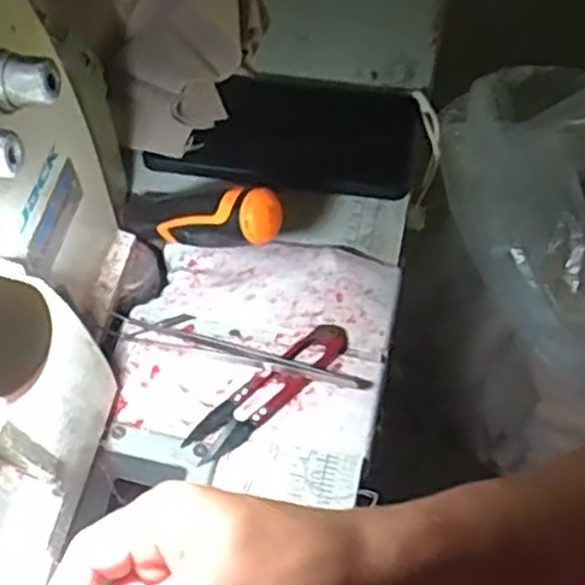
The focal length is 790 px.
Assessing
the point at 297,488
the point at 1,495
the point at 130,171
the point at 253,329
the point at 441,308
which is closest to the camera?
the point at 1,495

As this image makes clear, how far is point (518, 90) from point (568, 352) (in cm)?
21.3

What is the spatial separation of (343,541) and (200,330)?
200mm

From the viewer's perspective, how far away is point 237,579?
0.249 m

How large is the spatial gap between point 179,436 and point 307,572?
0.167m

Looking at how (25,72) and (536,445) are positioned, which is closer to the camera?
(25,72)

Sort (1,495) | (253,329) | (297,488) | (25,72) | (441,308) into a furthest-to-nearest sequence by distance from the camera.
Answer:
(441,308) → (253,329) → (297,488) → (1,495) → (25,72)

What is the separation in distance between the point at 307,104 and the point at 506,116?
0.433 feet

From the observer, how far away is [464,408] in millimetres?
592

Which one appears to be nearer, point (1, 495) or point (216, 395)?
point (1, 495)

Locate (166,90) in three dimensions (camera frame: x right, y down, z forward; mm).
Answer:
(-79, -126, 501)

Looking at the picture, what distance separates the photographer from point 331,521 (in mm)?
274

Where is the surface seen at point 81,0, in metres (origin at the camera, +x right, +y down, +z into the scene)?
(-0.131, -0.179, 0.491)

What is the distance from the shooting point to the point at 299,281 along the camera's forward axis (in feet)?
1.466

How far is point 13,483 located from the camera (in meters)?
0.326

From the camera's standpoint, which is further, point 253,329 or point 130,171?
point 130,171

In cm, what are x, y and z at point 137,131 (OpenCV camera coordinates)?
(-9.7, -10.0, 49.6)

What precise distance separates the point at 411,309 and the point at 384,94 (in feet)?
0.558

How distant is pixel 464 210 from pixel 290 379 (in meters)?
0.168

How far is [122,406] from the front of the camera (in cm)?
41.4

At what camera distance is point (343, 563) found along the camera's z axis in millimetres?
261

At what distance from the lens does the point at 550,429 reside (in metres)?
0.612

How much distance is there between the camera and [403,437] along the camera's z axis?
62.4cm
